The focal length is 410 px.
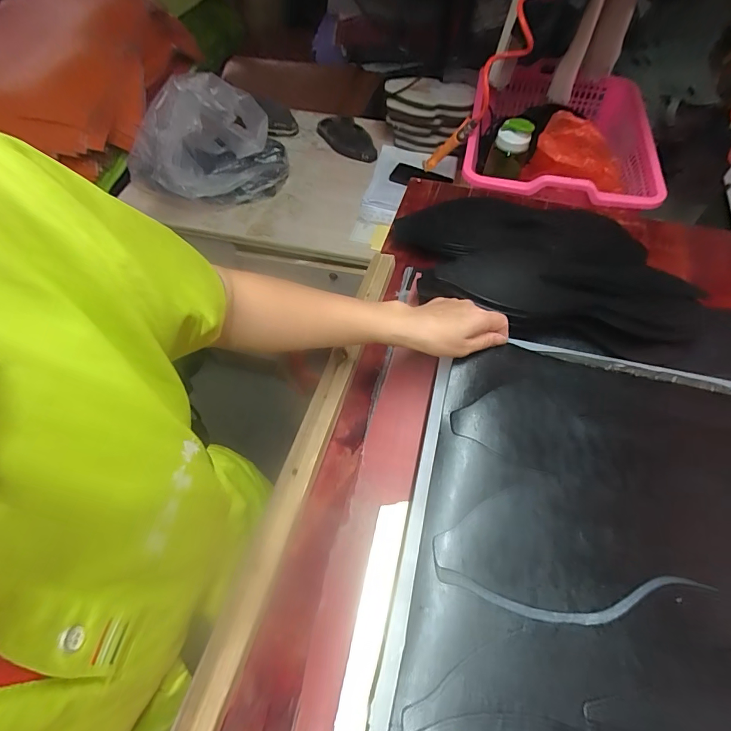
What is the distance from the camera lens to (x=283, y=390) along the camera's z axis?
5.012 feet

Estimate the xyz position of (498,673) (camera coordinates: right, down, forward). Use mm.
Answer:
(102, 238, 314)

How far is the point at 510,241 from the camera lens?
0.592 metres

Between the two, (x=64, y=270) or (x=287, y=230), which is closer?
(x=64, y=270)

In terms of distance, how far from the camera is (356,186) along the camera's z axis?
1087 mm

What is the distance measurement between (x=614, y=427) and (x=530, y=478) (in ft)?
0.371

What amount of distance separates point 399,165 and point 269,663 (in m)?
1.083

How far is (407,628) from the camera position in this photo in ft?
1.097

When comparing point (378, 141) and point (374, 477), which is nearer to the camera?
point (374, 477)

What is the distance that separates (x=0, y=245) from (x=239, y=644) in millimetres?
350

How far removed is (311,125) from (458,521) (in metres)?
1.233

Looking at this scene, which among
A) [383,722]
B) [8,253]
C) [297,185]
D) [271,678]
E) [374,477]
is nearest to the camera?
[8,253]

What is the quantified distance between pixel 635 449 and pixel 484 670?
0.256 metres

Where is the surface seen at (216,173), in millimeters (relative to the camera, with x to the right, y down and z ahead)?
(-358, -462, 979)

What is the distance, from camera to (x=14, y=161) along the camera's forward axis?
0.625ft

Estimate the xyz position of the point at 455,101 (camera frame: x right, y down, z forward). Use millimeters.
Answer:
(218, -636, 981)

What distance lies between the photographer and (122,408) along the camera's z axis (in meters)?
0.207

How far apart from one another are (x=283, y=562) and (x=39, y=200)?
0.339m

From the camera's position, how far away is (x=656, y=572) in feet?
1.165

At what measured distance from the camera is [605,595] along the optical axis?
34.5cm

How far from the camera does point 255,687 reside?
34.9 cm

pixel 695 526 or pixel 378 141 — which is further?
pixel 378 141

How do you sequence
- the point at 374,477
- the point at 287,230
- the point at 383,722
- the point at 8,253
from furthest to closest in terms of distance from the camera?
the point at 287,230 → the point at 374,477 → the point at 383,722 → the point at 8,253
